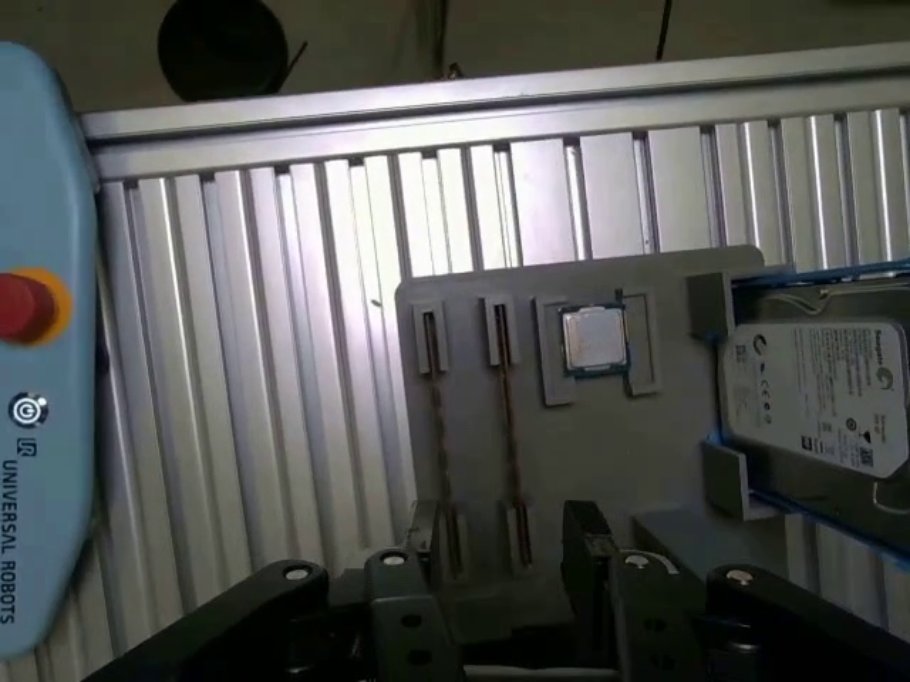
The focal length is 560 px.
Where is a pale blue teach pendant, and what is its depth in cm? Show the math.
Location: (43, 357)
Opposite edges: (49, 67), (49, 627)
Size in the image = 627 - 67 = 560 px
Actual size ~ 27.1 cm
Distance from the camera = focal length * actual size / size in the image = 560 * 27.1 / 560 = 27.1 cm
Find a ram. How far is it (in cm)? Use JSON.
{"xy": [508, 428], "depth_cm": 30.4}
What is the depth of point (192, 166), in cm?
29.7
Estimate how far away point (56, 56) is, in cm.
105.6
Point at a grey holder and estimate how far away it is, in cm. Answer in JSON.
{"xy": [640, 455], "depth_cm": 31.1}
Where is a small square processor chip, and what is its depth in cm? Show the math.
Location: (593, 340)
Opposite edges: (592, 307), (597, 373)
Size in the image = sqrt((597 - 592)**2 + (373 - 307)**2) = 66 px
Actual size ~ 3.5 cm
Distance from the camera = focal length * actual size / size in the image = 560 * 3.5 / 66 = 29.7 cm
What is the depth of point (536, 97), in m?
0.31
